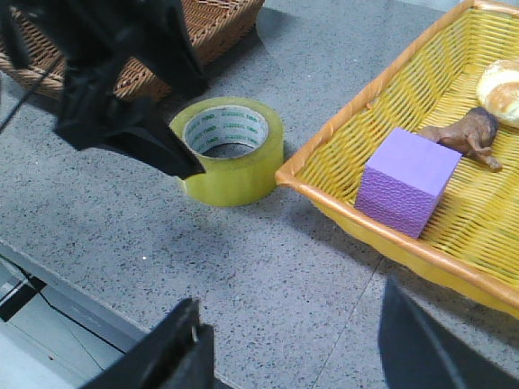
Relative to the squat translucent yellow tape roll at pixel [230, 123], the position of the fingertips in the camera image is lower.
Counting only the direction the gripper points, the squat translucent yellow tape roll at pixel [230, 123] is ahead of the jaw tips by 37 cm.
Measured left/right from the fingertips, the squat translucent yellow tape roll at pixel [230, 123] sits 6 cm to the left.
